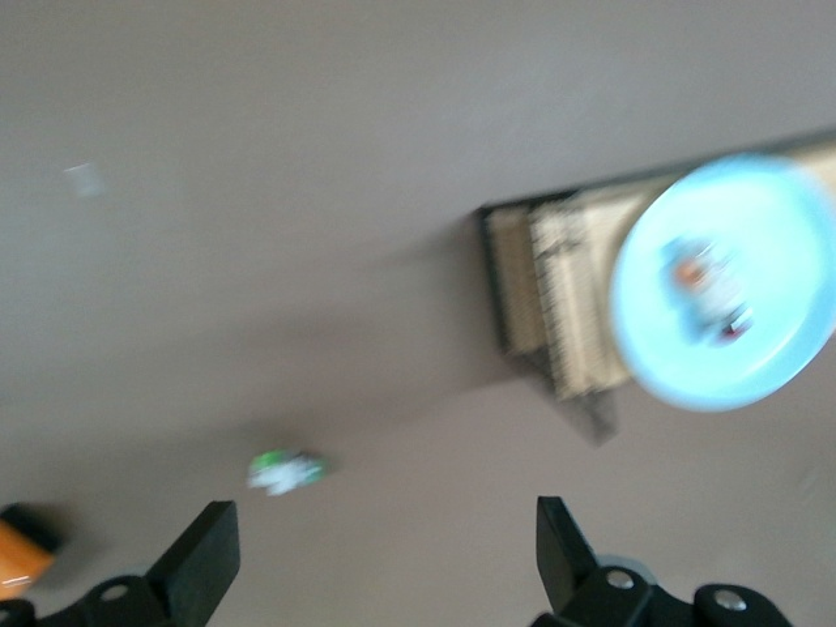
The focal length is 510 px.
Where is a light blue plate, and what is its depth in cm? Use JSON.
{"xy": [753, 203], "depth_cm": 37.6}
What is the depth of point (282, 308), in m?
0.52
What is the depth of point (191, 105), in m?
0.48
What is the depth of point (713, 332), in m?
0.38
